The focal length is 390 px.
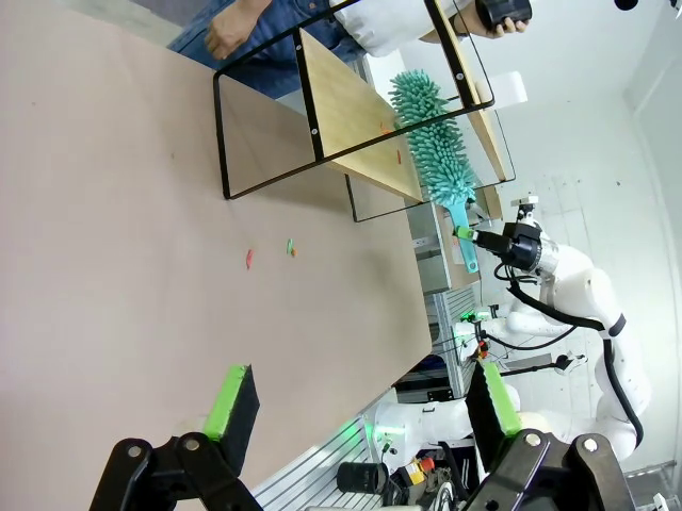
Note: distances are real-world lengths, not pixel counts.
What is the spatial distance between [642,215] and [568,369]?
1.898m

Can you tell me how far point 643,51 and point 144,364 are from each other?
3874 millimetres

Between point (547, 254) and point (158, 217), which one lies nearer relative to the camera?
point (158, 217)

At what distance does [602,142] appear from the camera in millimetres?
3076

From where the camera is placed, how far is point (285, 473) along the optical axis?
67.3cm

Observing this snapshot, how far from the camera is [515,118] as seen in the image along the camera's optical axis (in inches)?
138.35

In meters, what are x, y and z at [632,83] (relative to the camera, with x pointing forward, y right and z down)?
(2.667, 2.811, -1.714)

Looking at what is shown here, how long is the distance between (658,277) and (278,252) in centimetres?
383.0

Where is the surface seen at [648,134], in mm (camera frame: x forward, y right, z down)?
(2722, 2958, -1218)

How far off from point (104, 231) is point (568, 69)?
362.8 centimetres

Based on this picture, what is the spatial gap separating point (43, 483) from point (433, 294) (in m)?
2.081

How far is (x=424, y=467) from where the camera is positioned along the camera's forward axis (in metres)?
1.043

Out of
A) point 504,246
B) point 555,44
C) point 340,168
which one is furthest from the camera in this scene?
point 555,44

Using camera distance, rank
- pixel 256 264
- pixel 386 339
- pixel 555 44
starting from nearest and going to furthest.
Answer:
pixel 256 264
pixel 386 339
pixel 555 44

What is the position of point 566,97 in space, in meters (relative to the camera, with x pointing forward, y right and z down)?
(3.100, 2.211, -1.608)

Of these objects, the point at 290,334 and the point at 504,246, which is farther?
the point at 504,246

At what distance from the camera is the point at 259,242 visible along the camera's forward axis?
0.555 metres

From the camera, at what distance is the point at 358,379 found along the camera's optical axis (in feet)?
2.388

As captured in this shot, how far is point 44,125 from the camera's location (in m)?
0.282

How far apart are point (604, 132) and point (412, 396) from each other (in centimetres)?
314.2

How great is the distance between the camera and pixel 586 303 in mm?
643

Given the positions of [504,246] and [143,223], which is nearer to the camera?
[143,223]

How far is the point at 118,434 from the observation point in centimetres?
30.0
